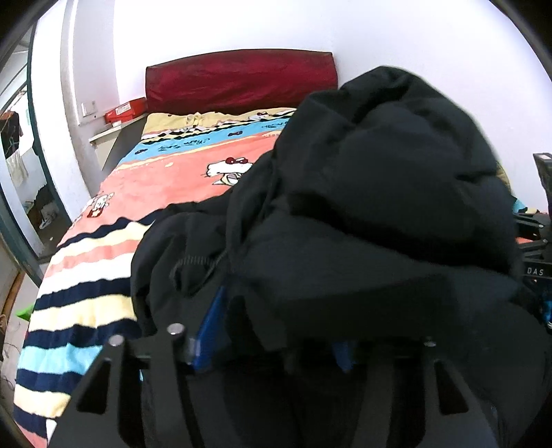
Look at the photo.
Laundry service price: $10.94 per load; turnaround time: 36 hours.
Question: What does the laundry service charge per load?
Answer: $10.94 per load

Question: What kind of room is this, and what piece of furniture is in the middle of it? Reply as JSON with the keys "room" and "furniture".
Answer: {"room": "bedroom", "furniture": "bed"}

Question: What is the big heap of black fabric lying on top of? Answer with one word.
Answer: Bed

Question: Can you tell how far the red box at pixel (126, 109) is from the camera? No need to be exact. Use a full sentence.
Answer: The red box at pixel (126, 109) lies at roughly 96 cm from the camera.

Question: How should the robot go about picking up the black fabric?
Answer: Pinch a loose fold or edge and lift it slowly so that it doesn't drag the bedding along.

